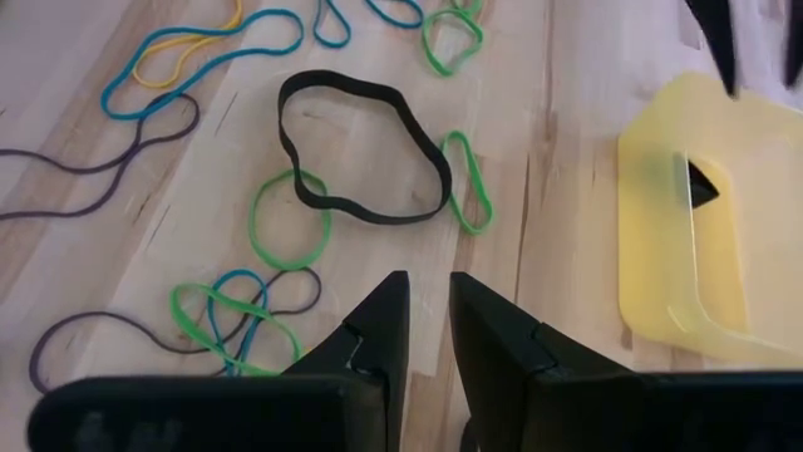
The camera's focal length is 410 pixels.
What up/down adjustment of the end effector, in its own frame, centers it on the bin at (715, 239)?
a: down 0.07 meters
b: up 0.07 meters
a
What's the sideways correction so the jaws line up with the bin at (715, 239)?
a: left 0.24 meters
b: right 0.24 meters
b
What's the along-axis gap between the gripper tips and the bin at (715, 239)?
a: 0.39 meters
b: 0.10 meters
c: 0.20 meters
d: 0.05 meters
c
